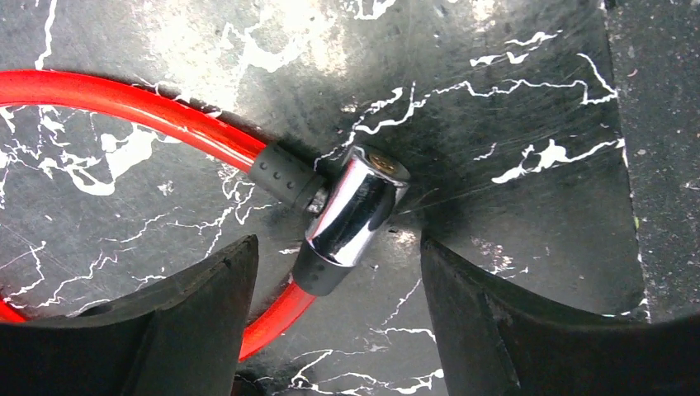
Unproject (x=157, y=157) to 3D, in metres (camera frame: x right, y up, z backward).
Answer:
(-0.079, 0.019, -0.150)

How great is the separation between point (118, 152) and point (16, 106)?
4.5cm

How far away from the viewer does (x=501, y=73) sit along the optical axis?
11.8cm

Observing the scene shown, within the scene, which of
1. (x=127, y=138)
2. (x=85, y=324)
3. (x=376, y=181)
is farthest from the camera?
(x=127, y=138)

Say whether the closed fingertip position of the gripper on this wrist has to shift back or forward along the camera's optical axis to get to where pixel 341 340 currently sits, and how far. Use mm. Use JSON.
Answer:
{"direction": "forward", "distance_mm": 31}

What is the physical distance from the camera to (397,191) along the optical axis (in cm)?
11.9

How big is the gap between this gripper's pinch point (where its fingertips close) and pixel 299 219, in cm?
2.0

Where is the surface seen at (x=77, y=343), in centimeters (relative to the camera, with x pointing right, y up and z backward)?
(-3.6, -1.9, -4.8)

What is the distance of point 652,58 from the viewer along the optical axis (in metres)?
0.123

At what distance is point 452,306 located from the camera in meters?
0.103

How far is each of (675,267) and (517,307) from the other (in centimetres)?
13.5

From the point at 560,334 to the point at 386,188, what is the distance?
74 mm

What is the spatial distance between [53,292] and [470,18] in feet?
0.797

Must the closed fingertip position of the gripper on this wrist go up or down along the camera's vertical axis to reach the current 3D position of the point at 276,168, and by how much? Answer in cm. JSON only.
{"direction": "up", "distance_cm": 2.9}

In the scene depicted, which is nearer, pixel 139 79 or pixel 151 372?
pixel 151 372

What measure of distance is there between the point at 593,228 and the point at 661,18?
0.074 meters

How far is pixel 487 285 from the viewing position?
9.1 cm

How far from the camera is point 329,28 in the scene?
120 mm

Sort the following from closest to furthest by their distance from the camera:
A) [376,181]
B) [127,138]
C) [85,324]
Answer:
[85,324]
[376,181]
[127,138]

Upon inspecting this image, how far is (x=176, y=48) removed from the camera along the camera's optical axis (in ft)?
0.424

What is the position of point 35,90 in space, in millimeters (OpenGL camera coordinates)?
(-119, 43, -136)

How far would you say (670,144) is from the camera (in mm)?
133

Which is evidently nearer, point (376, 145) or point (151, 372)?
point (151, 372)

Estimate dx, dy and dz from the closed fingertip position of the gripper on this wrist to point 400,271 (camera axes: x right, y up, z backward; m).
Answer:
(0.028, -0.013, -0.008)

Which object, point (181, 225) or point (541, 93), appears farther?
point (181, 225)

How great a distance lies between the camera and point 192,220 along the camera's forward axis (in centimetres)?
16.1

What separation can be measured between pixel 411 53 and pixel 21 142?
0.170 meters
